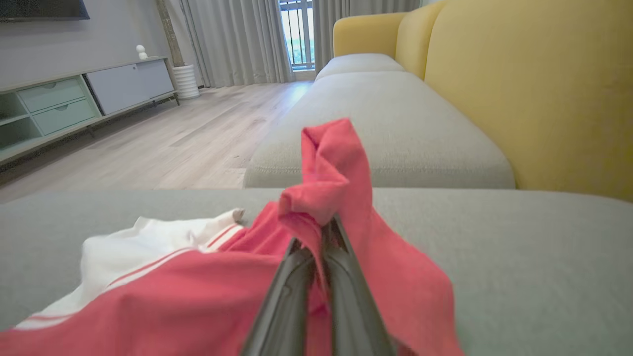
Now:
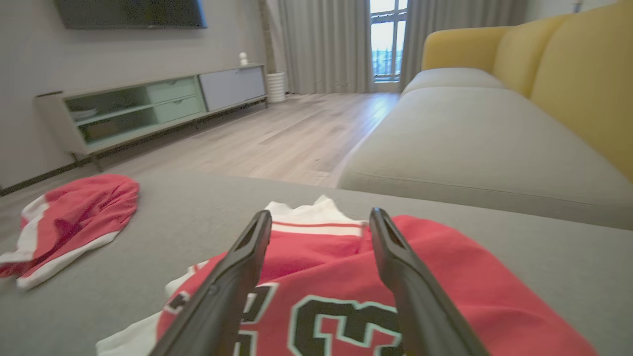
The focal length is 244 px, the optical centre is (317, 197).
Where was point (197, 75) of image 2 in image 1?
[82, 74]
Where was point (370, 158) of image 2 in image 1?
[271, 151]
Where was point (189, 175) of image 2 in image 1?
[51, 198]
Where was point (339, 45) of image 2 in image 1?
[251, 33]
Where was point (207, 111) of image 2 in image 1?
[103, 114]
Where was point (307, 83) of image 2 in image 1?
[223, 75]
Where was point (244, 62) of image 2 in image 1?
[143, 56]
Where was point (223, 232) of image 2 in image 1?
[73, 265]
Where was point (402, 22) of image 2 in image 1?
[310, 10]
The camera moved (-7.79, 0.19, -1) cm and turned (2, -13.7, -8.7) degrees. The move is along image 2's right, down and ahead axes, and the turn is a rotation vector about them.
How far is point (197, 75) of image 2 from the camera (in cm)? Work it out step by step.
In image 1: (82, 74)
Lens distortion: too large to triangulate
Depth ~ 205.7 cm
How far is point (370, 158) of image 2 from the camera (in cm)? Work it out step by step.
In image 1: (271, 151)
Lens distortion: small
Corrected for the turn = (271, 151) rotated by (-2, 13.7, 8.7) degrees = (336, 158)
Disparity in x = 336 - 370 = -34 px
Pixels from centre = 336 - 317 = 19 px
Depth = (focal length * move right - pixels from centre * move ahead) / disparity = (244 * (-7.79) - 19 * (-1)) / (-34) = (-1900.76 - (-19)) / (-34) = -1881.76 / (-34) = 55.3 cm
